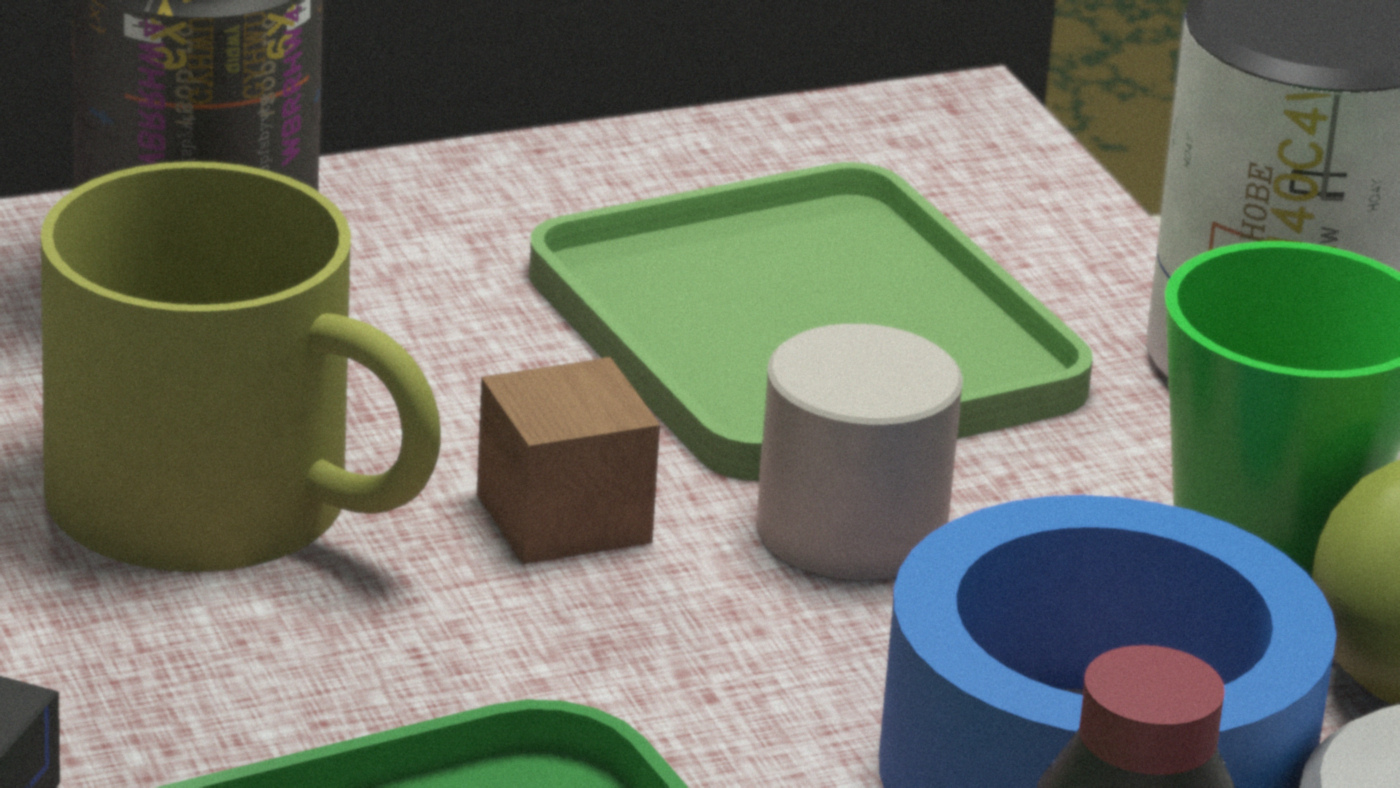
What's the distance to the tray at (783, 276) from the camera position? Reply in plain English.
The distance from the camera to the tray at (783, 276) is 1.39 metres.
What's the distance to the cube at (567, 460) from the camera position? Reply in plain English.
The distance from the camera to the cube at (567, 460) is 1.25 metres.
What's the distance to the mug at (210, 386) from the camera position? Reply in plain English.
The distance from the camera to the mug at (210, 386) is 1.22 metres.
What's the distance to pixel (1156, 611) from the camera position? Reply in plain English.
The distance from the camera to pixel (1156, 611) is 1.21 metres.
